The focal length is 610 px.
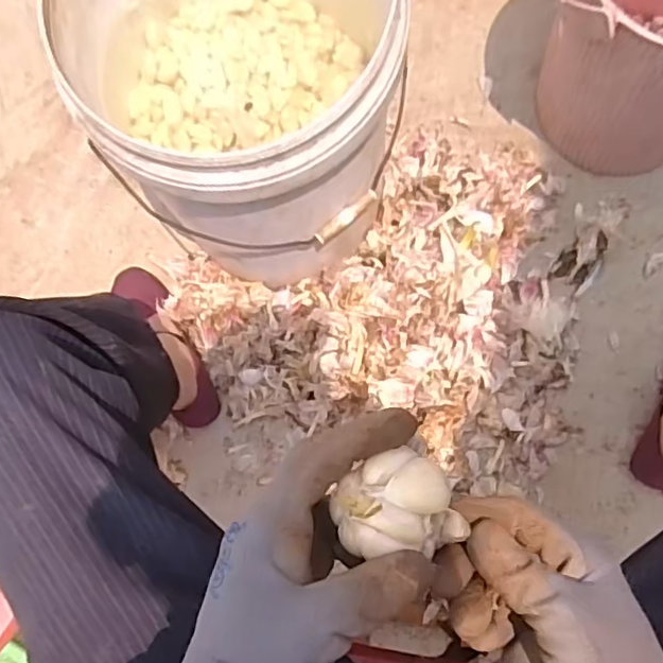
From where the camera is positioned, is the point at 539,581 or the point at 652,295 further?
the point at 652,295

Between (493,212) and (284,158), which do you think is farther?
(493,212)

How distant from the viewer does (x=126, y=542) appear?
0.36 meters

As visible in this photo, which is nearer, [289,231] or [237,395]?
[289,231]

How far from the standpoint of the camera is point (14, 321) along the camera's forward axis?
0.38 m

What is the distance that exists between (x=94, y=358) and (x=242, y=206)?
8.97 inches

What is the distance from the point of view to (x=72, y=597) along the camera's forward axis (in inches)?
13.03

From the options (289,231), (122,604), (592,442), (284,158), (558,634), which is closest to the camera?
(558,634)

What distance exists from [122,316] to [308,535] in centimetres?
44.2

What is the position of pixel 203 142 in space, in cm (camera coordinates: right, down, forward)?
(-13.6, -19.2, 70.6)

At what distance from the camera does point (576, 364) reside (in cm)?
79.8

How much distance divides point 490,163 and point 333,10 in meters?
0.28

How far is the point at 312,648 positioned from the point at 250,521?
5.7cm

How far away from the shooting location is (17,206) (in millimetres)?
948

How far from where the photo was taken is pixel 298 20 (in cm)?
74.2

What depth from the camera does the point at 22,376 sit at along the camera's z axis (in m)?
0.36

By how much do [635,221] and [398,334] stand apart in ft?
1.22

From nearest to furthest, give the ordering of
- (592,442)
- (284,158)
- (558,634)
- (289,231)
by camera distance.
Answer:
(558,634) < (284,158) < (289,231) < (592,442)

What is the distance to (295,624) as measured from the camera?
0.721 ft

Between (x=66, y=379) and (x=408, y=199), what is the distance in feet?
1.86

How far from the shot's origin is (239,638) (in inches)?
8.66

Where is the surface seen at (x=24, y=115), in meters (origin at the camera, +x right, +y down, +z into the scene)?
(-0.450, -0.304, 0.987)

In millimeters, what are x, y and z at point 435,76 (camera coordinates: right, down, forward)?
(149, -345, 937)
